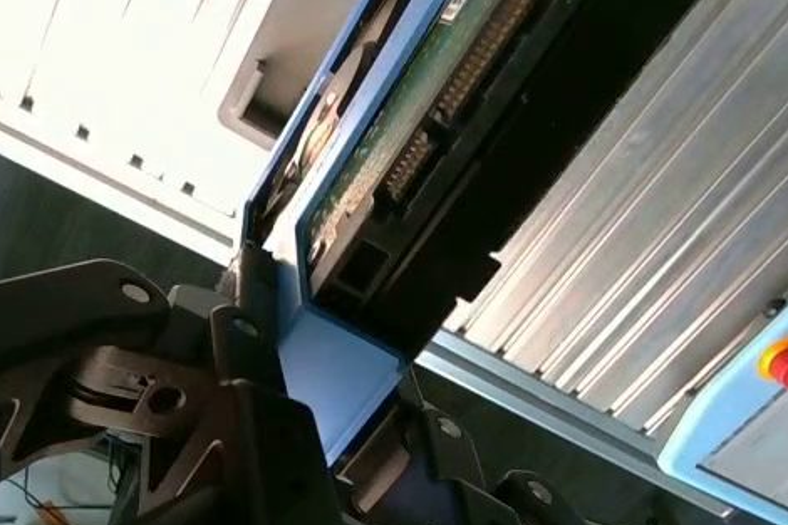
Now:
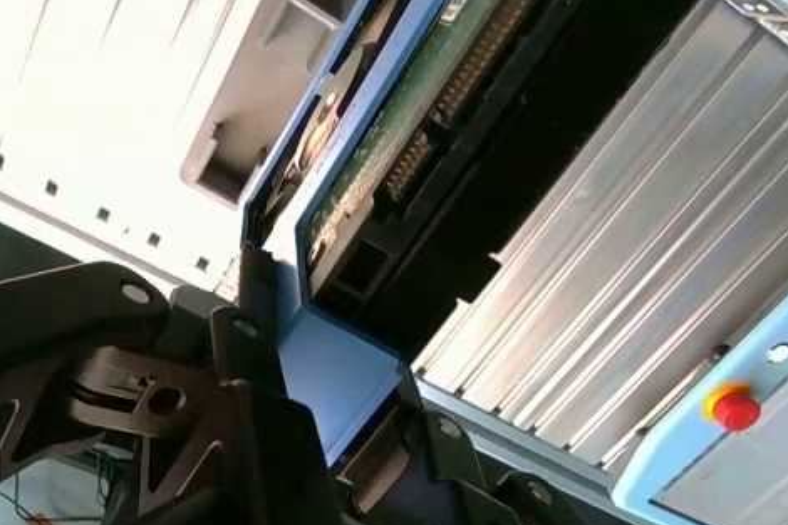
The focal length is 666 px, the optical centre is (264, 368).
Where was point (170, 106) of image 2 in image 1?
[208, 43]
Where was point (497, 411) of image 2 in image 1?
[538, 373]
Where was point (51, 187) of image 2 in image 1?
[82, 131]
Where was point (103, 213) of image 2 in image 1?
[136, 160]
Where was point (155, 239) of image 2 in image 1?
[189, 188]
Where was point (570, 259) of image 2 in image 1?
[621, 209]
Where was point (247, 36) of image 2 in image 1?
out of view
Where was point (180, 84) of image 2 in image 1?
[220, 19]
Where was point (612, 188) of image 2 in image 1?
[668, 132]
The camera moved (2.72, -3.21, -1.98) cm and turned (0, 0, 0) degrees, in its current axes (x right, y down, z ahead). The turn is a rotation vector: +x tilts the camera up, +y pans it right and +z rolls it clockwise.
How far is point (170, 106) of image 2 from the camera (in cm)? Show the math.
Match in image 1: (208, 43)
Lens distortion: small
With the camera's turn undone = (208, 43) rotated by (0, 0, 0) degrees = (208, 43)
Shift in y = 43 - 106 = -63 px
Pixels from centre = 43 - 368 = -325 px
Depth = (focal length * move down - pixels from centre * move ahead) / shift = (666 * (-3.21) - (-325) * (-1.98)) / (-63) = (-2137.86 - 643.5) / (-63) = -2781.36 / (-63) = 44.1 cm
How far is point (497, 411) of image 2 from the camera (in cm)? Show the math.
Match in image 1: (538, 373)
Lens distortion: small
With the camera's turn undone = (538, 373) rotated by (0, 0, 0) degrees = (538, 373)
Shift in x = 538 - 497 = 41 px
Pixels from centre = 538 - 264 = 274 px
Depth = (focal length * move right - pixels from centre * move ahead) / shift = (666 * 2.72 - 274 * (-1.98)) / 41 = (1811.52 - (-542.52)) / 41 = 2354.04 / 41 = 57.4 cm
